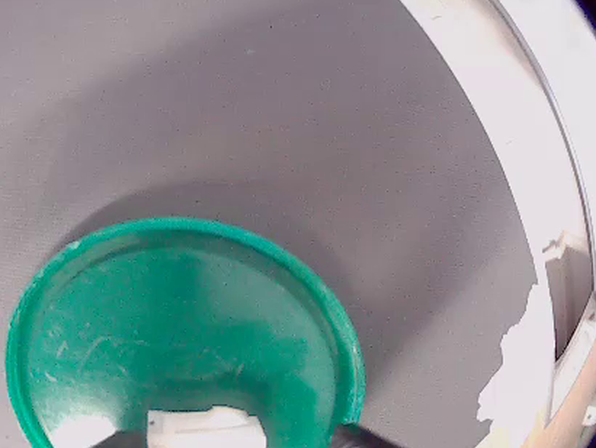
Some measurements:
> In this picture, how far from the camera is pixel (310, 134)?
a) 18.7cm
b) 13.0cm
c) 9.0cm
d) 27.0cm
c)
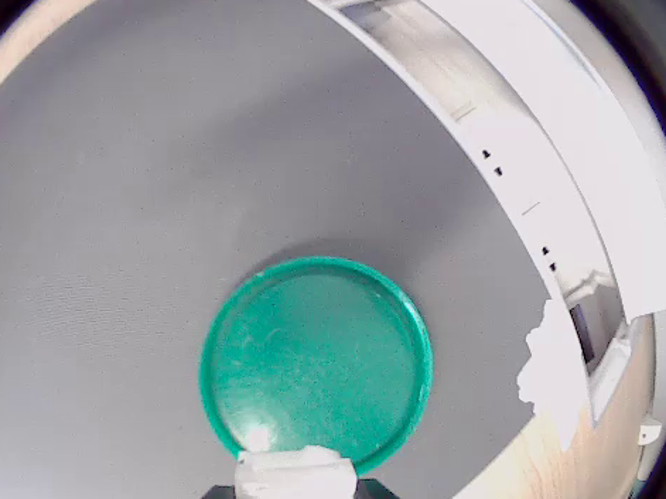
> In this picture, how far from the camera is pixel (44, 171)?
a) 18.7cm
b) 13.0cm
b)
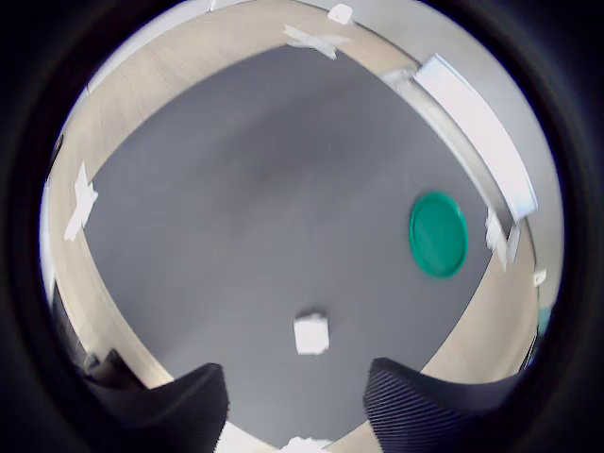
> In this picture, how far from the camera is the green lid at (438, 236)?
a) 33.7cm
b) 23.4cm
b)
